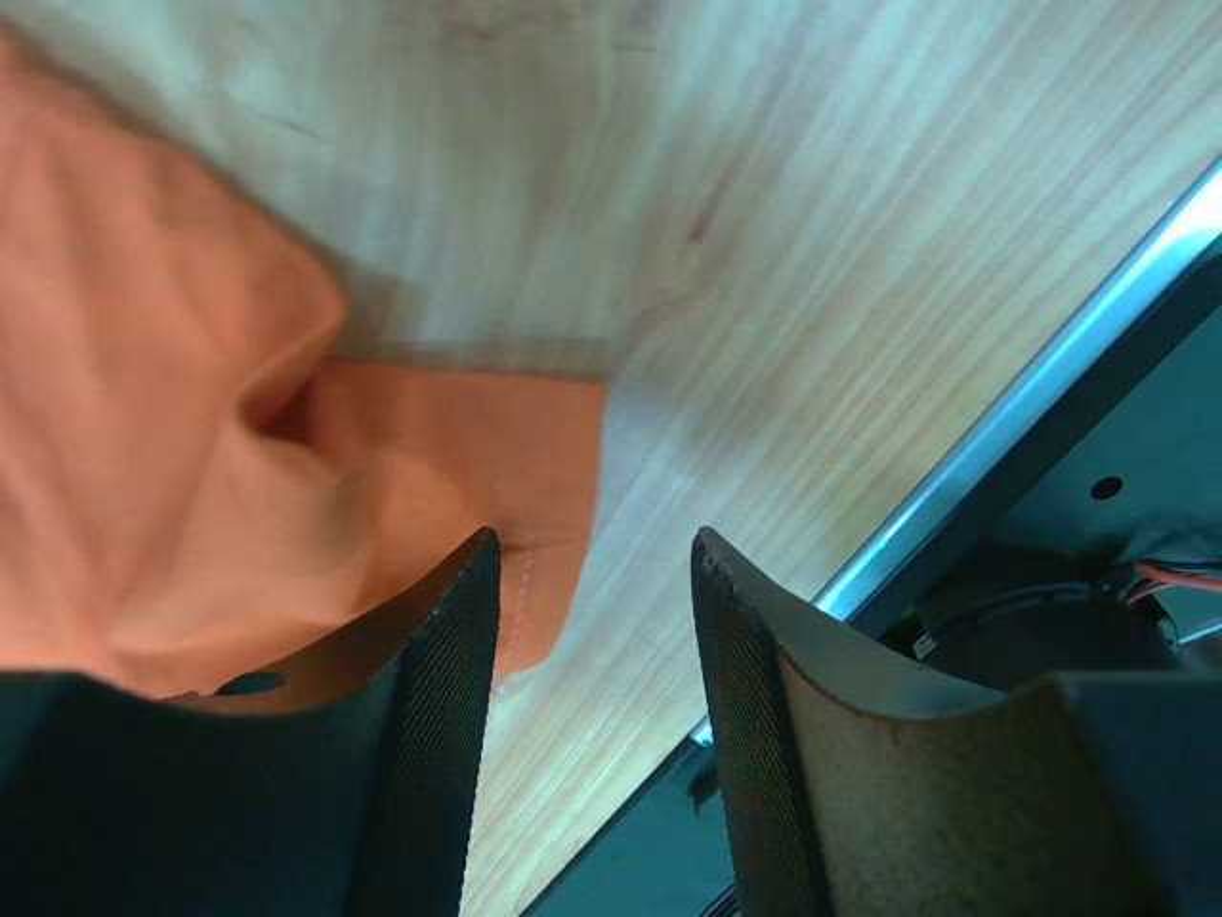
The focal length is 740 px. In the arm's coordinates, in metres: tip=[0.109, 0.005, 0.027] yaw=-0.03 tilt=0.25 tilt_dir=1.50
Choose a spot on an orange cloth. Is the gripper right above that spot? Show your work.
Orange cloth: pixel (218, 491)
Going straight down, the gripper lands at: (597, 508)
Error right in the picture ≈ -0.074 m
Error up in the picture ≈ 0.014 m
Picture right, in the arm's axes = (cos(yaw), sin(yaw)) = (cos(-0.03), sin(-0.03)) = (1.000, -0.030)
Picture up, in the arm's axes = (-sin(yaw), cos(yaw)) = (0.030, 1.000)
Move = error right × picture right + error up × picture up = -0.074 × (1.000, -0.030) + 0.014 × (0.030, 1.000) = (-0.074, 0.016) m
Goal = tip + move = (0.109, 0.005) + (-0.074, 0.016) = (0.035, 0.021) m
Length of the move = √((-0.074)² + 0.016²) = 0.076 m
Lined up (within 0.02 m)? 0.076 ≥ 0.02, so no
